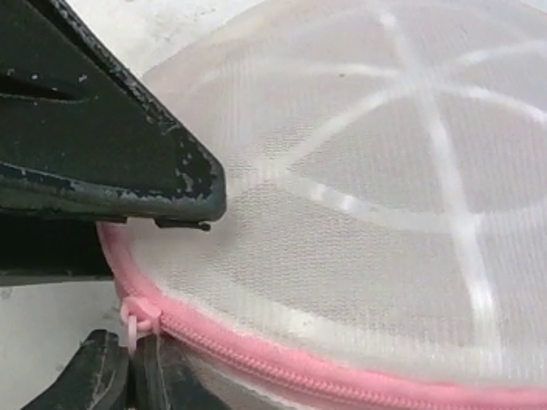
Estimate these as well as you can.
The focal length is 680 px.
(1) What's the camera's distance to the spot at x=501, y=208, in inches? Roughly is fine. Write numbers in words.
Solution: Seven inches
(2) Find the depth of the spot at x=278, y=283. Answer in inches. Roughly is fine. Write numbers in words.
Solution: Six inches
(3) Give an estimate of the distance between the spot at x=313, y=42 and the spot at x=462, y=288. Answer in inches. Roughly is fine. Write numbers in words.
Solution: Three inches
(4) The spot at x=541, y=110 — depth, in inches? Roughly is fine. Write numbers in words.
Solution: Seven inches
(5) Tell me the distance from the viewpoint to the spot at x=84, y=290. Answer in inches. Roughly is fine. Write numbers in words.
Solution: Twelve inches
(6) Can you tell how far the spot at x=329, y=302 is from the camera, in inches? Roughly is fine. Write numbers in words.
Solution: Six inches
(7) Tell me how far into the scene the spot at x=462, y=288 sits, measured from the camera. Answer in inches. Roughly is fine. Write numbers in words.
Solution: Six inches
